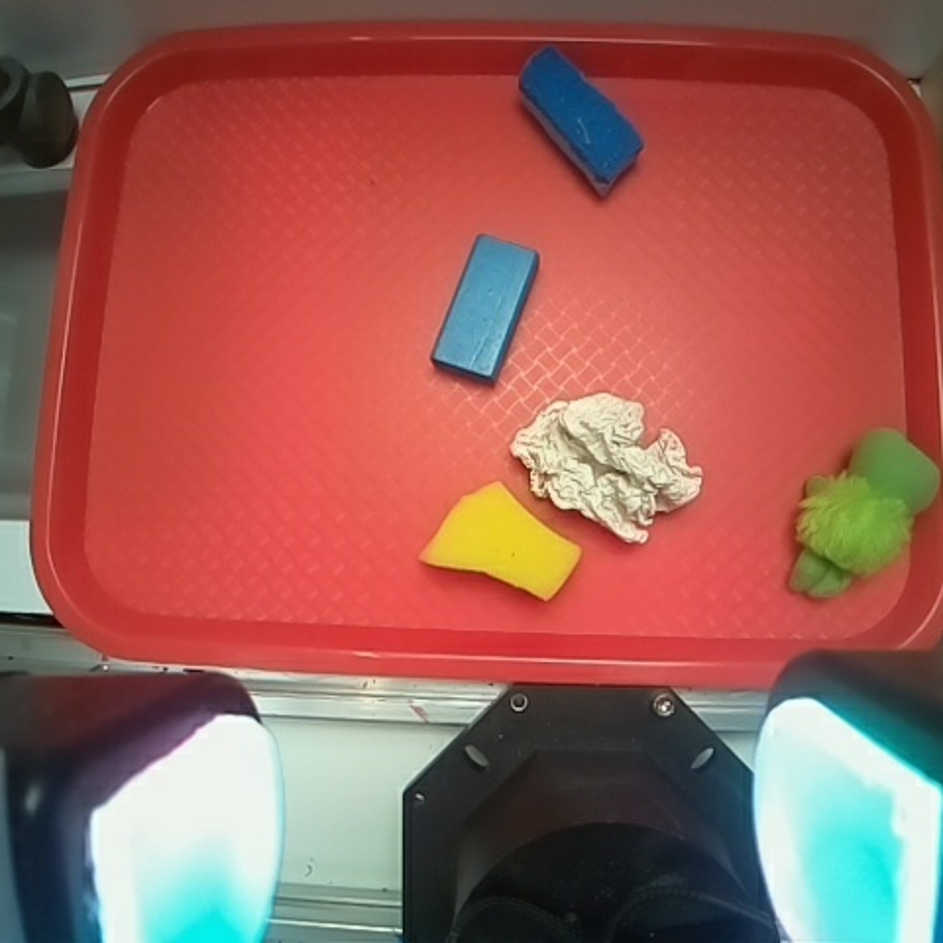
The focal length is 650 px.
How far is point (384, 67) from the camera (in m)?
0.306
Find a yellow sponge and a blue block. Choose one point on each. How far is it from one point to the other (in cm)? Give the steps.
Yellow sponge: at (501, 545), depth ~ 25.7 cm
Blue block: at (486, 303), depth ~ 28.2 cm
Difference in the image plane ~ 10.3 cm
Depth difference = 28.2 - 25.7 = 2.5 cm
Total distance = sqrt(difference in the image plane**2 + depth difference**2) = sqrt(10.3**2 + 2.5**2) = 10.6 cm
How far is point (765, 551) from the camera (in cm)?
28.2
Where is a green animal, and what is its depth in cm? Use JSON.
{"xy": [855, 513], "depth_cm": 25.4}
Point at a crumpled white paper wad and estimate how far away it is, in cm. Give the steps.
Position in the image: (608, 460)
Edges: (562, 509), (643, 427)
Size in pixels = sqrt((643 - 562)**2 + (509 - 427)**2) = 115 px
Physical size ~ 4.6 cm
Depth = focal length * physical size / size in pixels = 650 * 4.6 / 115 = 26.0 cm
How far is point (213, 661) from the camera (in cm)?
27.1
